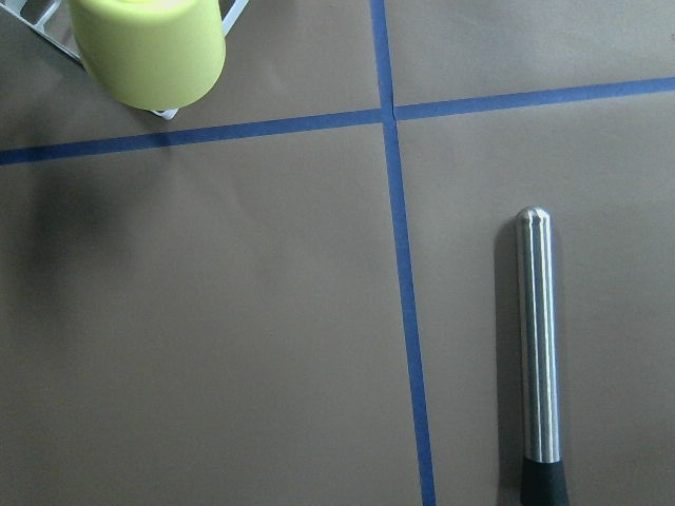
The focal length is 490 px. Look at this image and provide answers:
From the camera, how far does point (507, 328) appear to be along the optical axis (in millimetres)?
353

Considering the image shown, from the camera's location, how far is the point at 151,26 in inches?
7.67

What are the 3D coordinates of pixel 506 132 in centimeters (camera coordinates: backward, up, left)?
(-34.7, 8.7, -11.9)

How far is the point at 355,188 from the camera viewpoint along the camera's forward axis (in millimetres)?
348

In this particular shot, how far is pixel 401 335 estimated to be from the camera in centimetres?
35.3

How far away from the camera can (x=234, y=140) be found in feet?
1.137

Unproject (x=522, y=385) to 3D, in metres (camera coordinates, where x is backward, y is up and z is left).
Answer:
(-0.347, -0.092, -0.130)

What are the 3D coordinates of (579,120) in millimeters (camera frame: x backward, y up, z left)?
(-347, 96, -171)

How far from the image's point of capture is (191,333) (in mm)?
352

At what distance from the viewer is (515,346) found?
1.159 feet

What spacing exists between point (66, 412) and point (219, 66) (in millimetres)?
268

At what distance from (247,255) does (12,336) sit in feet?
0.588

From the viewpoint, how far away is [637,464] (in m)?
0.358

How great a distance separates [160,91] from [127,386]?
21.7cm

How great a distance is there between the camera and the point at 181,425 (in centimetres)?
35.5

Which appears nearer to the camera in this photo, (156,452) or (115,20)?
(115,20)

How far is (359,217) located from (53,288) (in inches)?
8.82

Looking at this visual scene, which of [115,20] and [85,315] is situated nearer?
[115,20]

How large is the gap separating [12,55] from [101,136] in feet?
0.276

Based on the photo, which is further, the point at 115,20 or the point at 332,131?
the point at 332,131

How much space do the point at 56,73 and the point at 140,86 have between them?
0.154 meters
